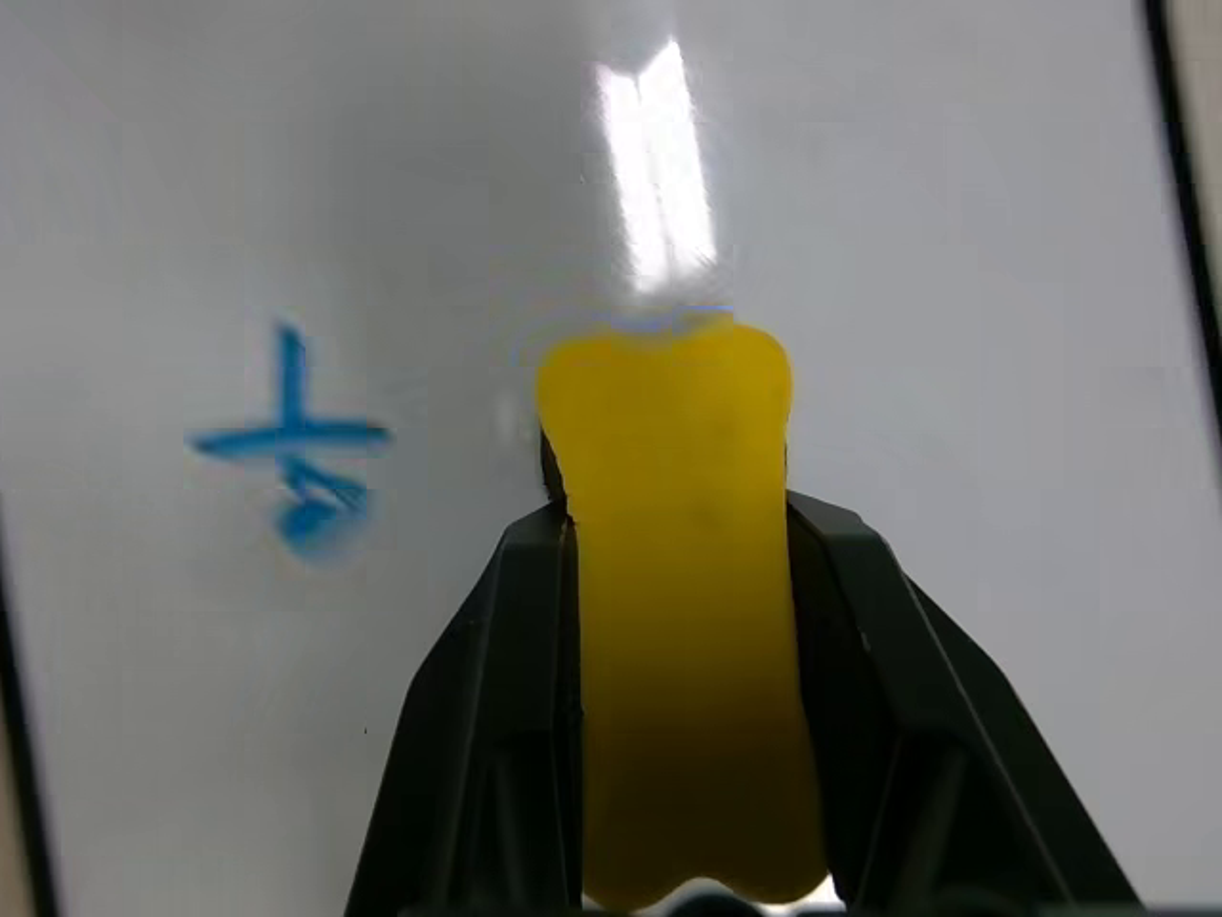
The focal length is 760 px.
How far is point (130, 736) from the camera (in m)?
0.114
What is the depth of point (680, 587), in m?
0.080
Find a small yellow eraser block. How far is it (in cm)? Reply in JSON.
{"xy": [663, 425], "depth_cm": 8.6}
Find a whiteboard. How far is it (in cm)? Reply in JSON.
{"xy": [392, 191], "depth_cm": 11.0}
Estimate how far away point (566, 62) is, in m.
0.109
